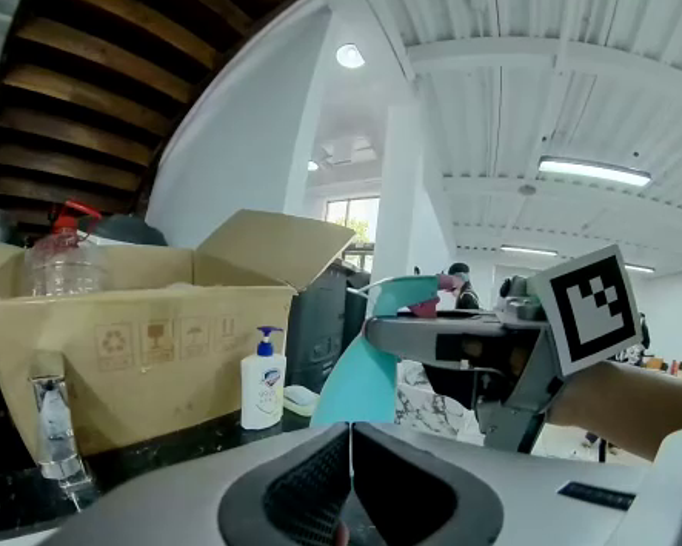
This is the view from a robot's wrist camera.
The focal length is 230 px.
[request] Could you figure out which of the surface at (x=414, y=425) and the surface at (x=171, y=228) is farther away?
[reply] surface at (x=171, y=228)
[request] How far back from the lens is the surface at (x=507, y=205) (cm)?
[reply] 325
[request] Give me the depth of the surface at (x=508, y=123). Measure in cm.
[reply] 175
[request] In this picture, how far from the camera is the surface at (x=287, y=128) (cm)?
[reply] 87
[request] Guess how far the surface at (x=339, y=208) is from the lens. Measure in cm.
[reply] 391
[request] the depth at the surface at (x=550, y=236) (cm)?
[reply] 346
